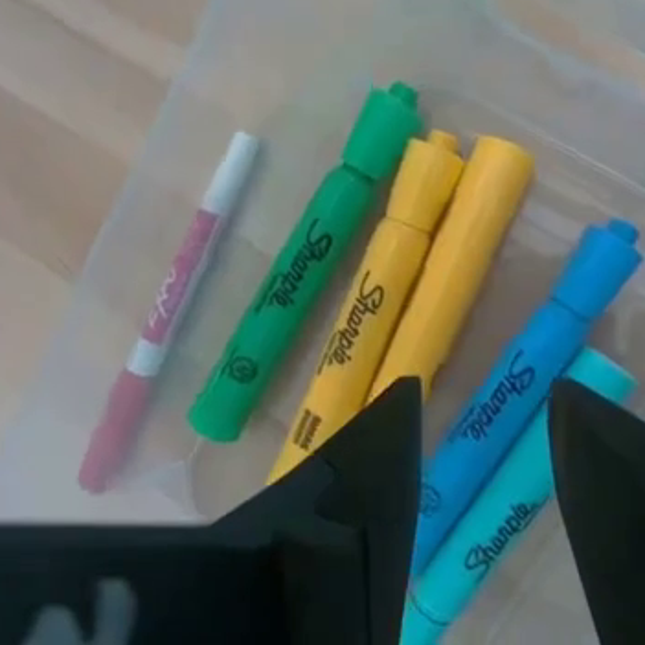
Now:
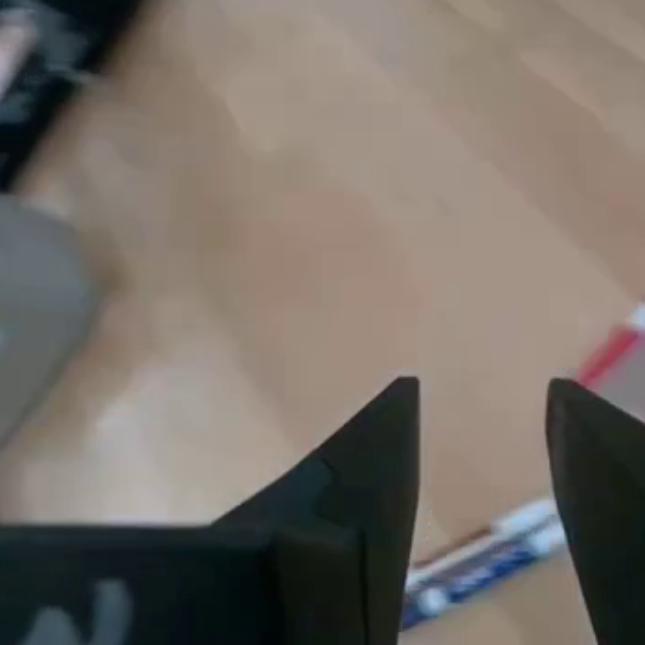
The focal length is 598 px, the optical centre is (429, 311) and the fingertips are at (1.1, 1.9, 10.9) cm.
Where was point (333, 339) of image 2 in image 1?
out of view
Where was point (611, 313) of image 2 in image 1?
[108, 358]
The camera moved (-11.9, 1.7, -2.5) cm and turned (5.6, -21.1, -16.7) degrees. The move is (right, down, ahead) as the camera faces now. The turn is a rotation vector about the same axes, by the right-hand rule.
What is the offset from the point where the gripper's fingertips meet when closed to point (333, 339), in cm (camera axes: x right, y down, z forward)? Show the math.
Match in image 1: out of view, so can't triangulate
Depth ≈ 34.5 cm
Right of the camera = (x − centre x) × depth / focal length = (333 − 429) × 34.5 / 598 = -5.5 cm
Down from the camera = (y − centre y) × depth / focal length = (339 − 311) × 34.5 / 598 = 1.6 cm
From the fingertips = (right, down, depth) − fingertips = (-5.5, 1.6, 34.5) − (1.1, 1.9, 10.9) = (-6.6, -0.3, 23.6) cm
Between the fingers? no
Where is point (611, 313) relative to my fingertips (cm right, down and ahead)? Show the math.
Match in image 1: (108, 358)
Lens distortion: small
With the camera's turn undone = (108, 358) rotated by (-5.6, 21.1, 16.7) degrees = (343, 354)
Parallax in x = 343 − 611 = -268 px
Pixels from centre = 343 − 429 = -86 px
Depth = (focal length × move right − pixels from centre × move ahead) / parallax = (598 × (-11.9) − (-86) × (-2.5)) / (-268) = (-7116.2 − 215) / (-268) = -7331.2 / (-268) = 27.4 cm
Right of the camera = (x − centre x) × depth / focal length = (611 − 429) × 27.4 / 598 = 8.3 cm
Down from the camera = (y − centre y) × depth / focal length = (313 − 311) × 27.4 / 598 = 0.1 cm
From the fingertips = (right, down, depth) − fingertips = (8.3, 0.1, 27.4) − (1.1, 1.9, 10.9) = (7.2, -1.8, 16.5) cm
Between the fingers? no
